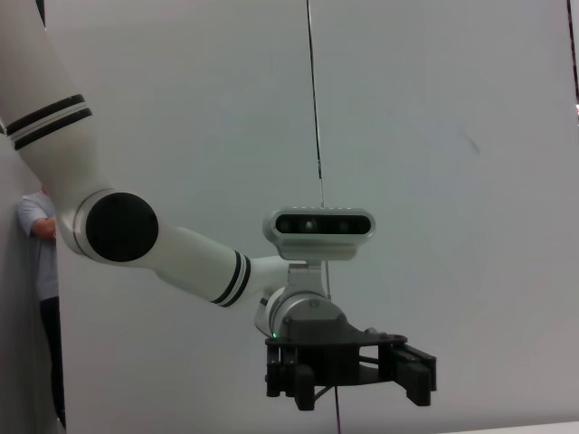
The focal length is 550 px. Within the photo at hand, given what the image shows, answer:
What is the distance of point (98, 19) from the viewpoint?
2.611ft

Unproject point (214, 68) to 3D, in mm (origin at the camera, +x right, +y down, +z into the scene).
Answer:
(-117, -218, 797)

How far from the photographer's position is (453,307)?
80.2 cm

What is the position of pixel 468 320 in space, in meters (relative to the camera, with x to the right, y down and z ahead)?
(0.251, 0.149, 0.803)

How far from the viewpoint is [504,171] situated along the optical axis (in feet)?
2.66

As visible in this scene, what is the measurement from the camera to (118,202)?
446 mm

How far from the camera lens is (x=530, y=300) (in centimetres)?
80.9

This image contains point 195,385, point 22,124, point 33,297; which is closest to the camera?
point 22,124

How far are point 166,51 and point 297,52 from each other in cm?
18.9

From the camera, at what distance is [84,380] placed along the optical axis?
76.8cm

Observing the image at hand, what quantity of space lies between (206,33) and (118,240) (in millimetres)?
455

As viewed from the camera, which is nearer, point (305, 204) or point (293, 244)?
point (293, 244)

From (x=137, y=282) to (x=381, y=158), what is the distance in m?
0.39

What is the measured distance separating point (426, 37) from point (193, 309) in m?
0.52

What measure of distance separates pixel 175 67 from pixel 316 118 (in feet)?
0.71

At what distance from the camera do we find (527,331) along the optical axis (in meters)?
0.81

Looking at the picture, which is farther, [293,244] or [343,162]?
[343,162]

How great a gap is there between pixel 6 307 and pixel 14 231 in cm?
22.3

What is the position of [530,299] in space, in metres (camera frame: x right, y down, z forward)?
(0.344, 0.119, 0.809)

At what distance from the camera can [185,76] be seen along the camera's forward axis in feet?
2.61

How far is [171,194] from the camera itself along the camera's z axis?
78.7cm

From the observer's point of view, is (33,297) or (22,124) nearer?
(22,124)

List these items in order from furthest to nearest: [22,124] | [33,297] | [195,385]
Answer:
1. [33,297]
2. [195,385]
3. [22,124]
